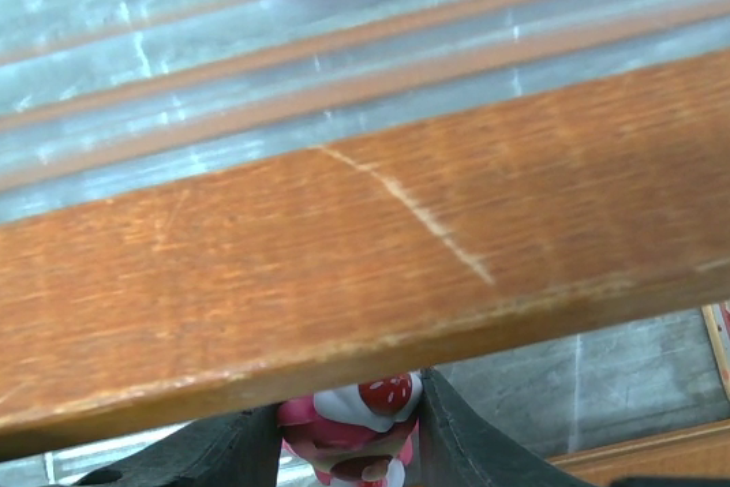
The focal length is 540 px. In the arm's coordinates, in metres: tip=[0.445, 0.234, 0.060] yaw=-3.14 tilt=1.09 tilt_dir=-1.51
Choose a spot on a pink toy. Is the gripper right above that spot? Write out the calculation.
Pink toy: pixel (351, 431)
Going straight down, the gripper lands at: (371, 395)
Offset right in the picture ≈ 0.006 m (measured in the arm's xy plane; from this camera angle, the point appears left of the landing spot)
Offset up in the picture ≈ -0.013 m
Picture right, in the arm's axes = (cos(yaw), sin(yaw)) = (cos(-3.14), sin(-3.14)) = (-1.000, -0.002)
Picture up, in the arm's axes = (-sin(yaw), cos(yaw)) = (0.002, -1.000)
Move = offset right · picture right + offset up · picture up = 0.006 · (-1.000, -0.002) + (-0.013) · (0.002, -1.000) = (-0.006, 0.013) m
Target = tip + move = (0.445, 0.234) + (-0.006, 0.013) = (0.439, 0.247) m
Distance to move = √((-0.006)² + 0.013²) = 0.014 m
Lined up (within 0.02 m)? 0.014 < 0.02, so yes
